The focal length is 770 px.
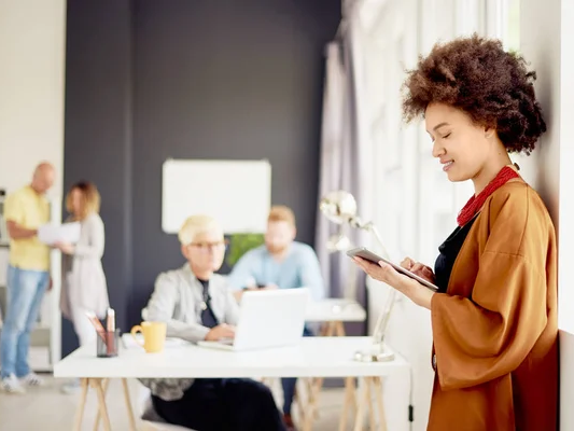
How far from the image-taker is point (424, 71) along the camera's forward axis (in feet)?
6.27

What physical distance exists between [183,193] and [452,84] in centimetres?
517

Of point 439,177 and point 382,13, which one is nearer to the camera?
point 439,177

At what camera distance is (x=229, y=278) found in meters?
4.98

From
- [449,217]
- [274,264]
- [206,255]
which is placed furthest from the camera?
[274,264]

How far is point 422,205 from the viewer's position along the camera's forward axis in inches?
150

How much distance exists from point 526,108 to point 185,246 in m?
1.86

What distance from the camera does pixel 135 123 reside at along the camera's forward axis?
269 inches

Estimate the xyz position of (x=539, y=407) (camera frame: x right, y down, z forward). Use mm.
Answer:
(587, 448, 1791)

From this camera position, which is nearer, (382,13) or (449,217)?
(449,217)

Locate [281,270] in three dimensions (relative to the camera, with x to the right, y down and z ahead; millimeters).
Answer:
(-34, 355, 4938)

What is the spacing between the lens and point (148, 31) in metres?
6.88

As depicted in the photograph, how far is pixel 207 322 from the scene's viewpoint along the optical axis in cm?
333

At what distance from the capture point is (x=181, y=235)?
3362 mm

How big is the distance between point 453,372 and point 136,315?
17.3ft

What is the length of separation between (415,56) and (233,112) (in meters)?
3.01

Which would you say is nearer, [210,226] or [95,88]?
[210,226]

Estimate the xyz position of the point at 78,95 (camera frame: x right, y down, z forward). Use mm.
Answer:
(-1735, -997, 6421)

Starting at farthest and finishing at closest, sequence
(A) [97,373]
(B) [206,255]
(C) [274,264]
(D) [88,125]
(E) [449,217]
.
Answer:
(D) [88,125] > (C) [274,264] > (E) [449,217] > (B) [206,255] > (A) [97,373]

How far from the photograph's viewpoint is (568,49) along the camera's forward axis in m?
1.84

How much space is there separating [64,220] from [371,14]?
3034 millimetres

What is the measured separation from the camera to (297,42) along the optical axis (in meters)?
6.91

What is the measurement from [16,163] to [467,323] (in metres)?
5.62
